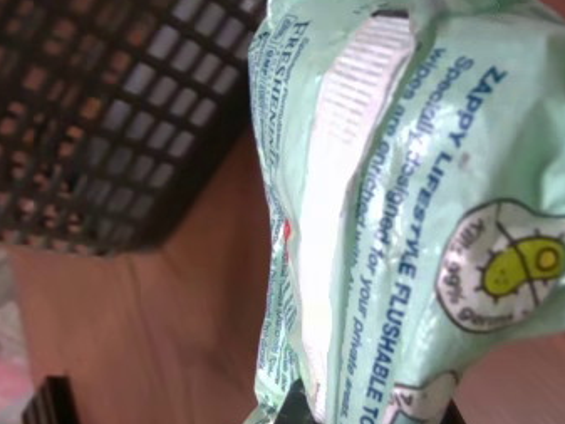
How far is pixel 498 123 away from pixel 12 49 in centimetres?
41.2

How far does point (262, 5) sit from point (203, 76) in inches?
3.09

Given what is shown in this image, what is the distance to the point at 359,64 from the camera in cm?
6.9

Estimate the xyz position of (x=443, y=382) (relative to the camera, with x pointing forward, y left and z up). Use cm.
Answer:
(6.1, -1.9, -2.0)

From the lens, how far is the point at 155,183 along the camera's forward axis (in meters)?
0.522

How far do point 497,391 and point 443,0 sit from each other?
271 mm

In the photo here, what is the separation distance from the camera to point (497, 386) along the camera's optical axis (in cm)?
29.0

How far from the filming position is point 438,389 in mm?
61

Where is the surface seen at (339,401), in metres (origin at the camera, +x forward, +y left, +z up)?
(0.068, -0.007, -0.024)

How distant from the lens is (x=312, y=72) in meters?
0.078

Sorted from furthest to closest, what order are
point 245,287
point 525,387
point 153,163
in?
point 153,163 → point 245,287 → point 525,387

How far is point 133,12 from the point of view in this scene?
16.61 inches

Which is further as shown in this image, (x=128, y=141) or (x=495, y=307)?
(x=128, y=141)

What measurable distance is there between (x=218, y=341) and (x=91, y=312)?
23.3 centimetres

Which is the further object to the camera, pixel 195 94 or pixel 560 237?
pixel 195 94

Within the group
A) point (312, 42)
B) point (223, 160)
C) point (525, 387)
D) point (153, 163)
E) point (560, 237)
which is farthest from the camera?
point (223, 160)

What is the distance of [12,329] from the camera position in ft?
3.302

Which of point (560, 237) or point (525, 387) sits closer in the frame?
point (560, 237)

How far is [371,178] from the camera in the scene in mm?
64

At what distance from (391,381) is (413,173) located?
0.96 inches

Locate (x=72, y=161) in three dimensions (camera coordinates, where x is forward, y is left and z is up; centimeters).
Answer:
(46.8, 16.9, 4.1)

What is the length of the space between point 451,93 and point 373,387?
0.117ft

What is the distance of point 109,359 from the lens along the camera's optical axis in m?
0.580
